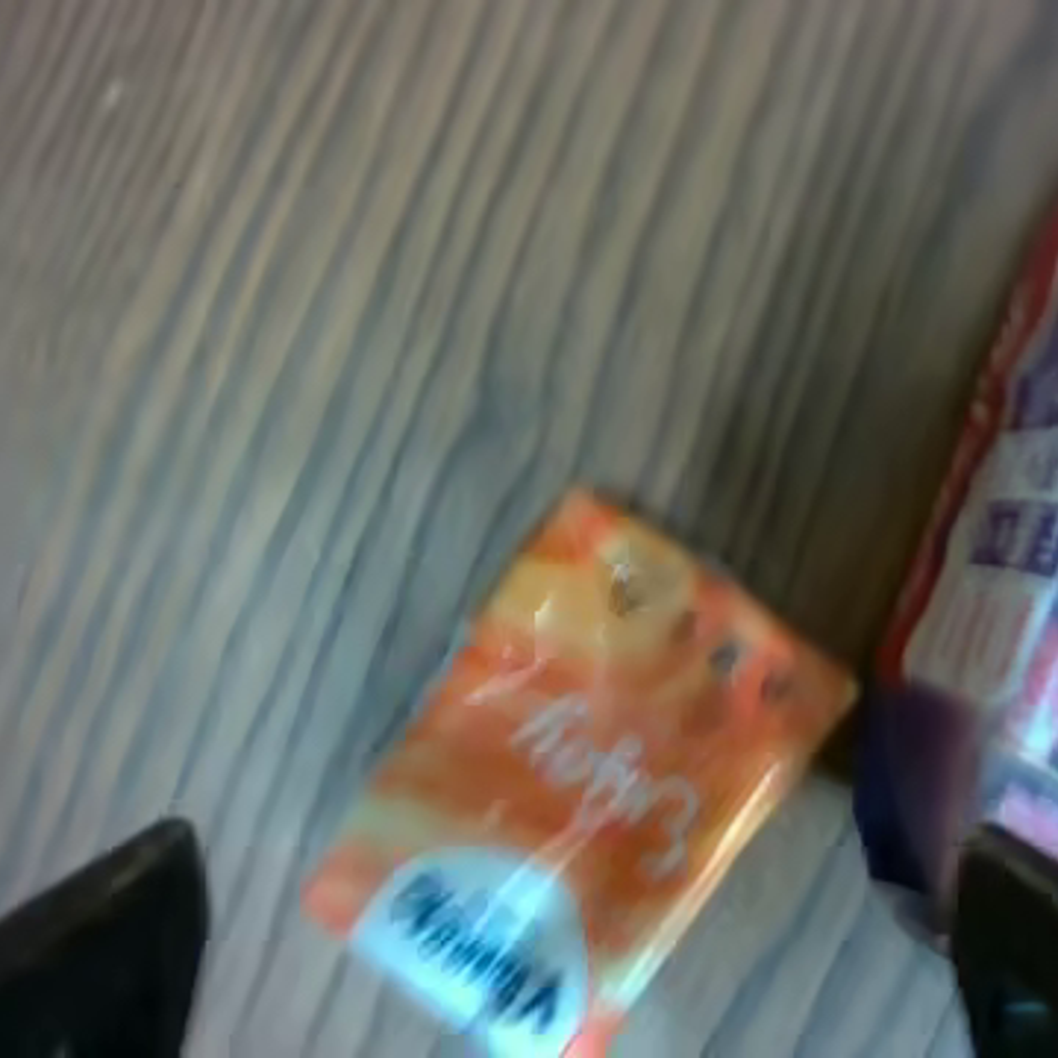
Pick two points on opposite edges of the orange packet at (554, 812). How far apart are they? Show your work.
Real size ~ 7.4 cm
Endpoints: (416, 1004), (726, 575)
Apparent size = sqrt((726 - 416)**2 + (1004 - 575)**2) = 529 px
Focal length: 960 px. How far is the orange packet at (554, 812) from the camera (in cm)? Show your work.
Depth = focal length * real size / apparent size = 960 * 7.4 / 529 = 13.4 cm
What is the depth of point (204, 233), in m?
0.164
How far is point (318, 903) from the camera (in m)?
0.136
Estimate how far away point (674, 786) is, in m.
0.132
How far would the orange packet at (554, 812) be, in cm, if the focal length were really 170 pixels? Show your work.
Depth = focal length * real size / apparent size = 170 * 7.4 / 529 = 2.4 cm
